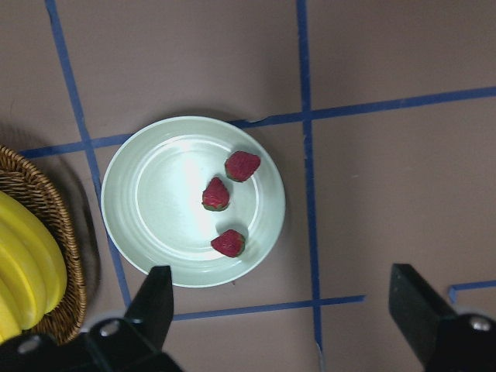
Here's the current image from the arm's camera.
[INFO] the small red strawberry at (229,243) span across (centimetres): 2.9
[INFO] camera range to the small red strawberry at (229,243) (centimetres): 39.9
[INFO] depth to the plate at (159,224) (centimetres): 41.3
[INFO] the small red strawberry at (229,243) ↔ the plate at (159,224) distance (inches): 3.3
